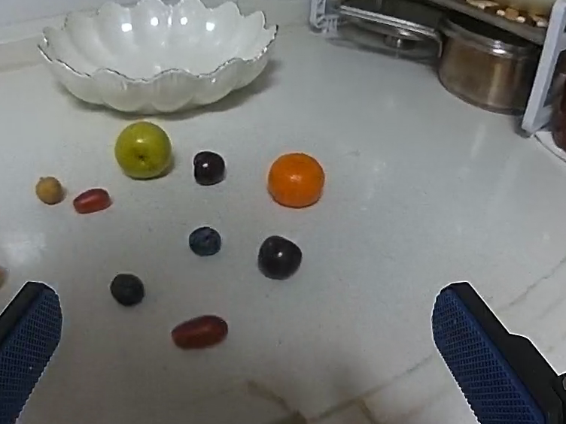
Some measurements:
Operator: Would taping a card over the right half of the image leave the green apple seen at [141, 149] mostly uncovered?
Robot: Yes.
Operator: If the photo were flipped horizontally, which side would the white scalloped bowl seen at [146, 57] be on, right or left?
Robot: Right.
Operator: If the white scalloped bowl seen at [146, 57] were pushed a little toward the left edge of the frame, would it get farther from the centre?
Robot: Yes.
